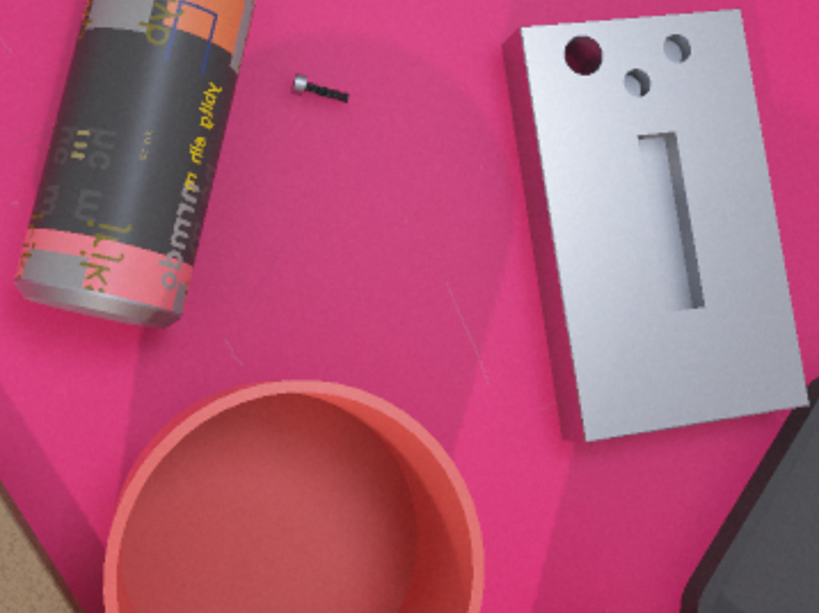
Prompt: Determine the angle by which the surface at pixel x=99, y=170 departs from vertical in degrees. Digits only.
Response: 73

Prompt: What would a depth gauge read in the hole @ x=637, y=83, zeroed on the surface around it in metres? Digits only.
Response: 0.01

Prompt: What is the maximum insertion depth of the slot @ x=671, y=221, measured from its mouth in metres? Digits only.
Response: 0.01

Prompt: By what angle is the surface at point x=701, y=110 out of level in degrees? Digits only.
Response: 0

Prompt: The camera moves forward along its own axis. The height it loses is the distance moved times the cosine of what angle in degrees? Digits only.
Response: 13

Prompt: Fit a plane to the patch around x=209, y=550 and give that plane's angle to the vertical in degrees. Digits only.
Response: 90

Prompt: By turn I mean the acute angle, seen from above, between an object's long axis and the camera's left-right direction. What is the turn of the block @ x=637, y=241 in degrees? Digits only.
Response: 82

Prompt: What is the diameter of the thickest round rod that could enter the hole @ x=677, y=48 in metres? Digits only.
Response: 0.01

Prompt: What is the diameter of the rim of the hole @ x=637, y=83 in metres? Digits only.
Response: 0.01

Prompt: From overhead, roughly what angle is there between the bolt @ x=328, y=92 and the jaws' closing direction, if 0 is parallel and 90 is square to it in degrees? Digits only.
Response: 14

